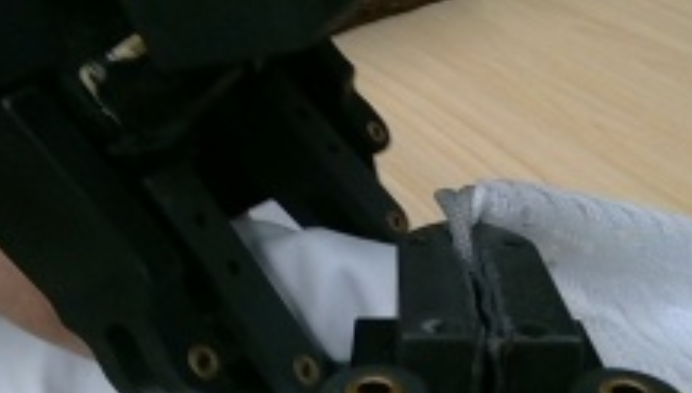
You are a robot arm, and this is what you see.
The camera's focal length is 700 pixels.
From the camera's point of view, how much farther is pixel (x=419, y=55) than pixel (x=470, y=170), in millimetres? Format: JSON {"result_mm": 79}
What's the range from the camera to pixel (x=122, y=14), in millimetres? Format: JSON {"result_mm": 90}
Distance of pixel (x=361, y=135) from the lens, in millimetres? Format: JSON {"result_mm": 164}
Give the 3D distance separating pixel (x=122, y=14) and pixel (x=680, y=151). In millimetres, please. Format: JSON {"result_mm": 300}
Camera distance of pixel (x=680, y=151), in millimetres? Format: JSON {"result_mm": 324}
Estimate the distance from the camera to pixel (x=416, y=164). In millimetres, please. Format: JSON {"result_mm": 331}
How far off is pixel (x=1, y=279) from whoever took this picture, in millimetres? Format: JSON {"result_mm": 112}
